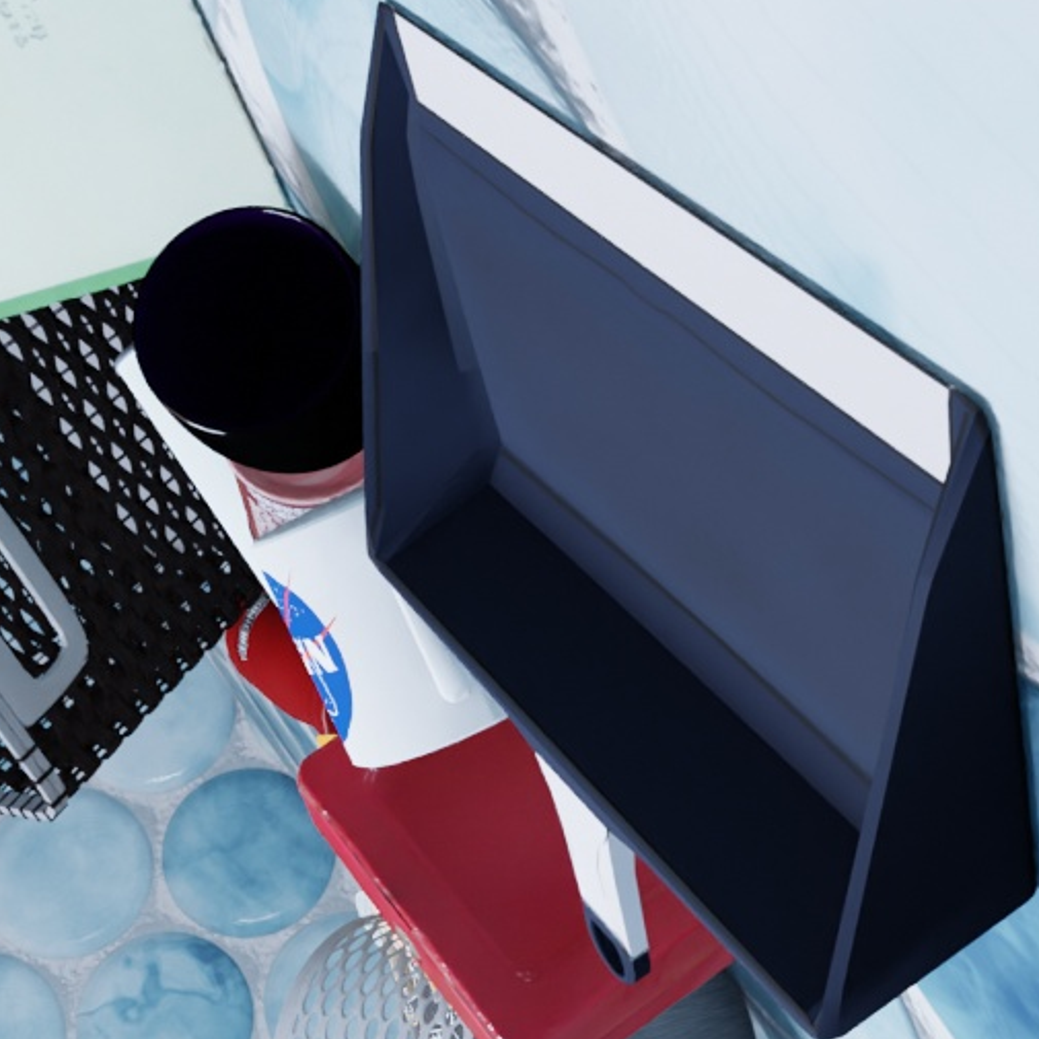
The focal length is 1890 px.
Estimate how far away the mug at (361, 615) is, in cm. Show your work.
Endpoints: (311, 509), (436, 750)
Real size ≈ 9.7 cm
Size in the image = √((436 - 311)² + (750 - 509)²) = 271 px
Depth = focal length · real size / size in the image = 1890 · 9.7 / 271 = 67.6 cm
